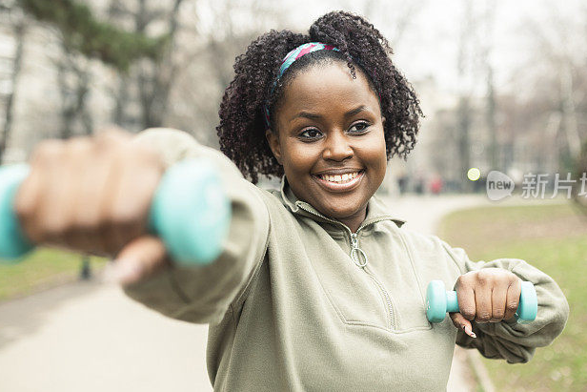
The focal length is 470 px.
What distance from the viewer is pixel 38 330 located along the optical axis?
641 centimetres

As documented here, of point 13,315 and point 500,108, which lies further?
point 500,108

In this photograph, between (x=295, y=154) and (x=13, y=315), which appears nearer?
(x=295, y=154)

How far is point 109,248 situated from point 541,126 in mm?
37971

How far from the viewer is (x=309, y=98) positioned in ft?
4.81

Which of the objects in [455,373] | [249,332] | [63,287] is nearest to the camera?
[249,332]

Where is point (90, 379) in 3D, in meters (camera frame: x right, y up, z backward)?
(-2.08, -1.87, -4.96)

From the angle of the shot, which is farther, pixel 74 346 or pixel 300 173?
pixel 74 346

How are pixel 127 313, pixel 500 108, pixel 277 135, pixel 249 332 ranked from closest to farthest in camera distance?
pixel 249 332 → pixel 277 135 → pixel 127 313 → pixel 500 108

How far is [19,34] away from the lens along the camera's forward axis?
44.3 feet

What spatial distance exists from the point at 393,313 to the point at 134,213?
0.99 meters

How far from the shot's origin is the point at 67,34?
8821 mm

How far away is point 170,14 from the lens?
18.6 meters

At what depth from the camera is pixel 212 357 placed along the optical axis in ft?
4.89

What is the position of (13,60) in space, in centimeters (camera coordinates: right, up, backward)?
(-1210, 588, -2083)

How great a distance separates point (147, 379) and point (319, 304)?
4227 millimetres

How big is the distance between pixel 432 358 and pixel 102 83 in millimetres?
27570

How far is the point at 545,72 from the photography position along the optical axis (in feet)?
87.4

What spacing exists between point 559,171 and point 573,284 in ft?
39.4

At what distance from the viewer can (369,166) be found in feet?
5.13

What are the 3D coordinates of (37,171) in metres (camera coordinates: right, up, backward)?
(-0.37, 0.04, -0.71)

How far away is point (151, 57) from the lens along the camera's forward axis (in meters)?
10.8

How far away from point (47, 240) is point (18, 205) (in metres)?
0.07
